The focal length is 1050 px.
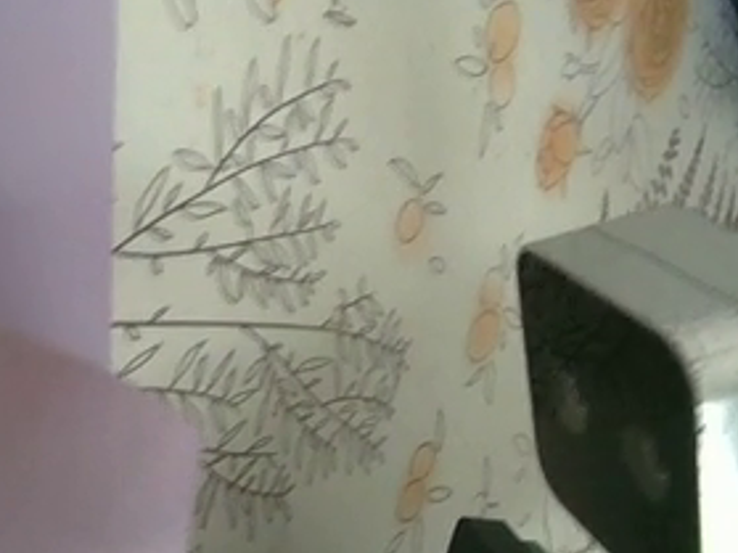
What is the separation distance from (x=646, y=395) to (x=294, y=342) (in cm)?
5.9

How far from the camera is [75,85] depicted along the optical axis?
0.387 feet

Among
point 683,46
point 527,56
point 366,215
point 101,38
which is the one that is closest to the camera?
point 101,38

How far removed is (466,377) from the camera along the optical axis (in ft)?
0.718

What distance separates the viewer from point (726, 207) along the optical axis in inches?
13.58

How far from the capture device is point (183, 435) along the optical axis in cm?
14.7

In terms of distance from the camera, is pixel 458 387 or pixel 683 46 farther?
pixel 683 46

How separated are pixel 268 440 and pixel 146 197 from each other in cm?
5.1

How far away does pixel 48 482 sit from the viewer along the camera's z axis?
0.416 ft

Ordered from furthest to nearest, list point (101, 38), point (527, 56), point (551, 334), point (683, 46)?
point (683, 46) > point (527, 56) > point (551, 334) > point (101, 38)

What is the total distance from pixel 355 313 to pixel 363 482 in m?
0.035

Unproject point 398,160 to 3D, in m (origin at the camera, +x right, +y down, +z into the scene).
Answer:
(0.004, -0.020, 0.180)

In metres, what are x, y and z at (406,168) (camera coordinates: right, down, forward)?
(0.006, -0.019, 0.183)

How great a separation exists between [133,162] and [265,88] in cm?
2.7

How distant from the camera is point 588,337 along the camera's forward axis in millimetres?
134

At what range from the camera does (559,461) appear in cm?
15.0

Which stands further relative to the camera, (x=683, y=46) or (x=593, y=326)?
(x=683, y=46)

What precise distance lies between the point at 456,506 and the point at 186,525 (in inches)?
3.51

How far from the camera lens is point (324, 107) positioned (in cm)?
15.9

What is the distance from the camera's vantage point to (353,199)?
0.171 meters

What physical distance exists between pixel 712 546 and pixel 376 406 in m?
0.077

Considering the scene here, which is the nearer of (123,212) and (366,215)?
(123,212)

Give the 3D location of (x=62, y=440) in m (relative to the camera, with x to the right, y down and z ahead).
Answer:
(-0.039, 0.021, 0.128)
